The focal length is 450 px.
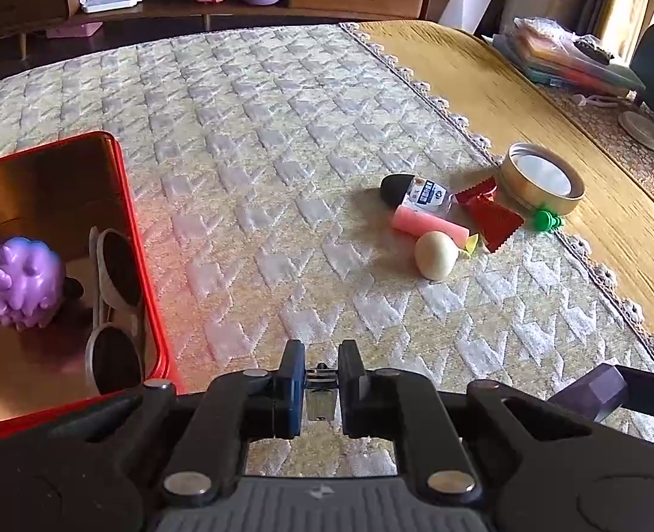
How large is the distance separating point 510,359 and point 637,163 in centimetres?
36.9

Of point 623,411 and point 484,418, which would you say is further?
point 623,411

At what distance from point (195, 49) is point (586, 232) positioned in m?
0.448

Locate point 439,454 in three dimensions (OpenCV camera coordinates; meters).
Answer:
(0.019, 0.031, 0.069)

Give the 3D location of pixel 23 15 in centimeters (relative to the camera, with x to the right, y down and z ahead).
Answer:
(-114.8, -92.9, 121.2)

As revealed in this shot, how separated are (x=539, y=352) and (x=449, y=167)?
0.582ft

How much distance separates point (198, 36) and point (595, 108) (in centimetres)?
53.3

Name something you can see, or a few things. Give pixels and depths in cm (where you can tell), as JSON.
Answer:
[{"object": "red tin box", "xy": [45, 214], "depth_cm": 26.8}, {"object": "small metal clip", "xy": [320, 399]}, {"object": "purple spiky toy", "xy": [19, 285], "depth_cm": 18.5}, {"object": "purple faceted block", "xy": [592, 393], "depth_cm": 15.0}]

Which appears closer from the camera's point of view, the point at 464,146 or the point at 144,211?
the point at 144,211

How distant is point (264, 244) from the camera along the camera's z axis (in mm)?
286

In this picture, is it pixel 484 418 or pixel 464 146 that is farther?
pixel 464 146

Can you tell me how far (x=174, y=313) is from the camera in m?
0.246

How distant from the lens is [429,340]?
0.253 metres

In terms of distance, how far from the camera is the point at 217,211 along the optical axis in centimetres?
30.1

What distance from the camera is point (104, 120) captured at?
35.9cm

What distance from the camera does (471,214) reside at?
316 mm

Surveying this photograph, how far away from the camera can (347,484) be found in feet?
0.207

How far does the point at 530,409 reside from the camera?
0.273ft
